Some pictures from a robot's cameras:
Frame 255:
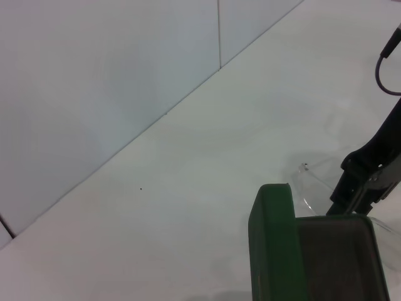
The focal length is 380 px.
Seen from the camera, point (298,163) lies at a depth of 47.1 cm.
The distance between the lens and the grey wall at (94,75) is 42.3 cm.
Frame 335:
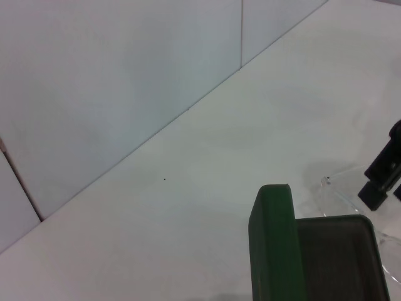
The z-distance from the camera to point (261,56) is 67.7 cm.
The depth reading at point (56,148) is 41.2 cm.
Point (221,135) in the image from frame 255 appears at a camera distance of 52.0 cm.
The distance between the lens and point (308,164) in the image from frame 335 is 47.8 cm.
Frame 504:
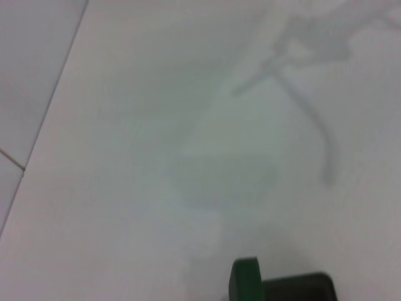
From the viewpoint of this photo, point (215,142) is 40.5 cm away.
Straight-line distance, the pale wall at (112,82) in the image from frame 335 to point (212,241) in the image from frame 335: 20.8 cm.
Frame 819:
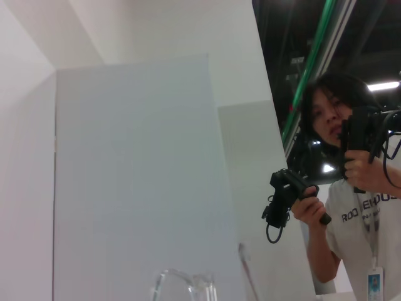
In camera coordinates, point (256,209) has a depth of 190.0 cm.
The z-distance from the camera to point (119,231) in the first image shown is 42.0 cm.
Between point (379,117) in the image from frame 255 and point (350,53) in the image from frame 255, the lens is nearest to point (379,117) in the image from frame 255.
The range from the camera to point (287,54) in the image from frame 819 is 561.6 cm.
